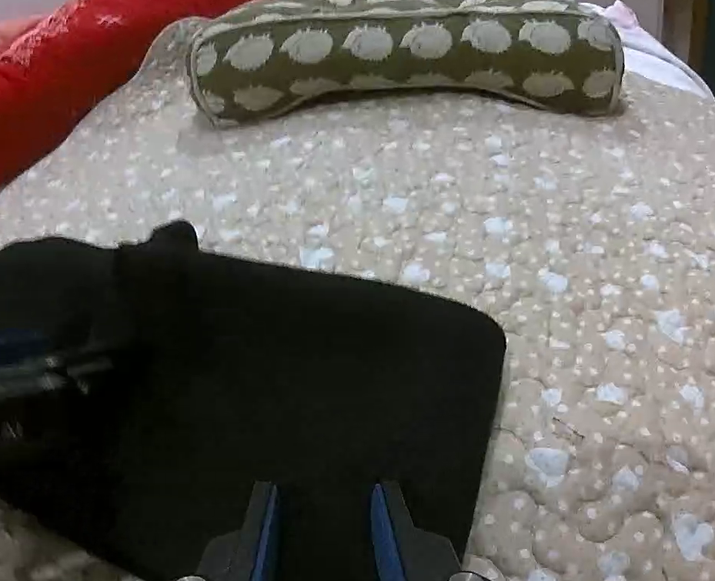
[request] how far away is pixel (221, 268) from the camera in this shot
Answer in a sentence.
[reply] The z-distance from the camera to pixel (221, 268) is 17.4 cm.
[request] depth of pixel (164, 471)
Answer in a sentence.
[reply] The distance from the camera to pixel (164, 471) is 13.4 cm.
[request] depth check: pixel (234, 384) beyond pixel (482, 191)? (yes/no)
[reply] No
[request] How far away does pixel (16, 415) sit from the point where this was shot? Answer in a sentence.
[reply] Pixel (16, 415) lies at roughly 8.4 cm from the camera.
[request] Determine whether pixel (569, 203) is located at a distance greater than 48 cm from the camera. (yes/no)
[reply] No
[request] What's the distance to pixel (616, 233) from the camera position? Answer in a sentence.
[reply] From the viewpoint of this photo, pixel (616, 233) is 22.9 cm away.
